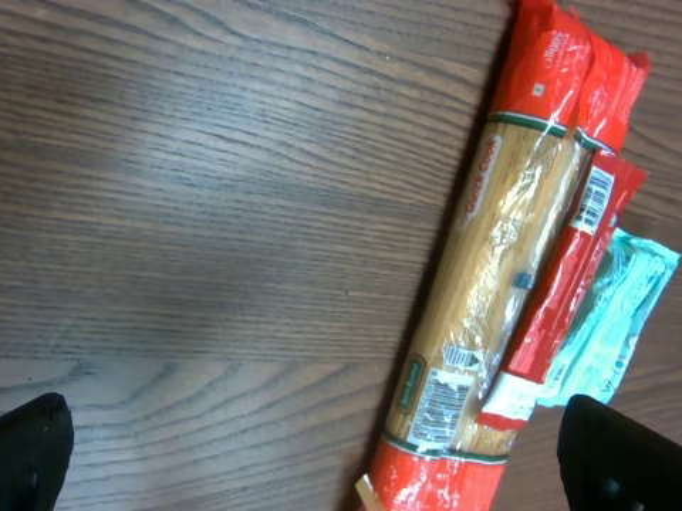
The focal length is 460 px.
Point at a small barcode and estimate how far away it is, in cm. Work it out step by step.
Pixel: (596, 198)
Edges: (583, 230), (605, 171)
Size in pixels = √((605 - 583)² + (230 - 171)²) = 63 px
Physical size ≈ 3.2 cm
Depth = focal length × physical size / size in pixels = 460 × 3.2 / 63 = 23.4 cm
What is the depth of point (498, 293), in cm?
24.0
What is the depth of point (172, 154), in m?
0.20
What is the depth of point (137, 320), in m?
0.21
